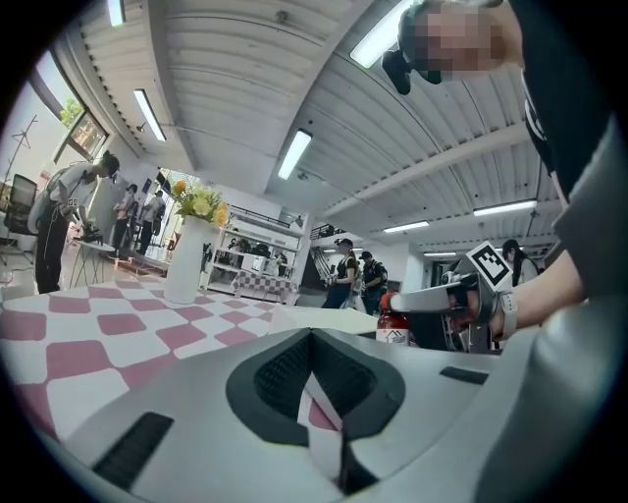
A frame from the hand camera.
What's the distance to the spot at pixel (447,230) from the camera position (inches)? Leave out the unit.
138.7
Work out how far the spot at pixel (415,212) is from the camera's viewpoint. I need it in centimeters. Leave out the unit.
329.1
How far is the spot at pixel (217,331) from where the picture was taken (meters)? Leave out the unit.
0.258
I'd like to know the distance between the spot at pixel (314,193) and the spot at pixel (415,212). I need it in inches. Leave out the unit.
104.3
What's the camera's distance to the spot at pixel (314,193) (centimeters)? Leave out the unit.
364.6
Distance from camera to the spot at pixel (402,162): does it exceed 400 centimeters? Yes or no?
no
